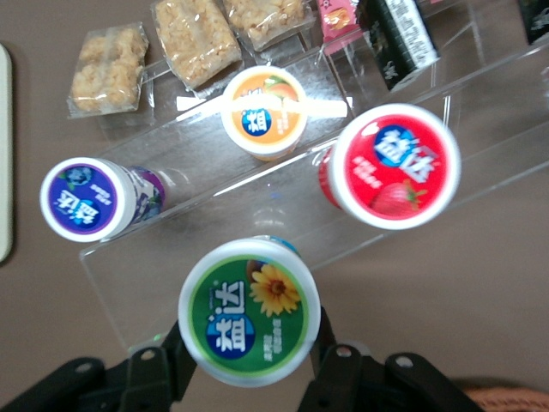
<question>In this photo, does the gum located at (249, 311) lie less than 5 cm from the point the shot was taken from? Write 1 for yes and 0 for no.</question>
<answer>0</answer>
<question>how far the spot at (449, 285) from the gum located at (249, 311)
A rough figure will do.</question>
<answer>33 cm</answer>
<question>How far into the scene is the spot at (113, 93), counting from the camera? A rough figure will do.</question>
<answer>The depth is 32 cm.</answer>
<question>how far between the spot at (113, 93) and the spot at (124, 220)
A rough figure will do.</question>
<answer>My estimate is 17 cm.</answer>
<question>What's the range from the camera to the spot at (124, 220)? A rough figure will do.</question>
<answer>It's 22 cm away.</answer>
<question>Please compare the spot at (70, 71) and the spot at (149, 238) and say which is nearer to the camera.</question>
<answer>The spot at (149, 238) is closer.</answer>
<question>Measure the straight-line distance from the spot at (171, 33) to the spot at (185, 53). A rough figure will do.</question>
<answer>About 3 cm apart.</answer>
<question>Find the depth of the spot at (449, 285). A rough figure will do.</question>
<answer>38 cm.</answer>
